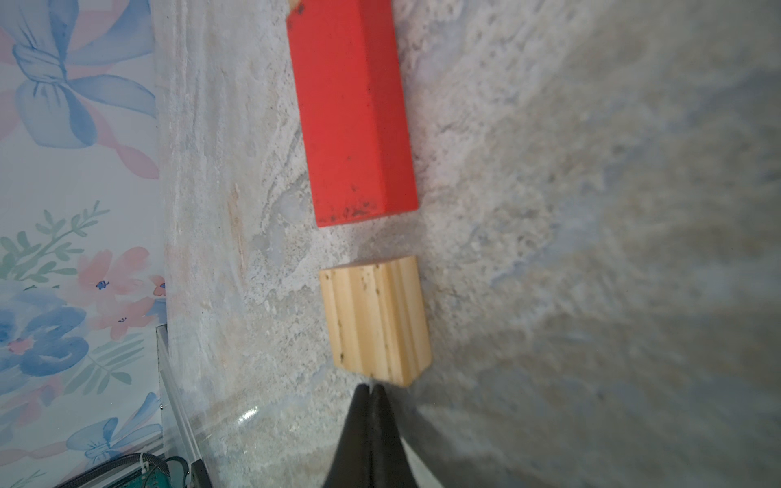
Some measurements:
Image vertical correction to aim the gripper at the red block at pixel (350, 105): up
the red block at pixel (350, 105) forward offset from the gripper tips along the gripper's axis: 1.4 centimetres
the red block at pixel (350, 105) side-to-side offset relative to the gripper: left 0.6 centimetres
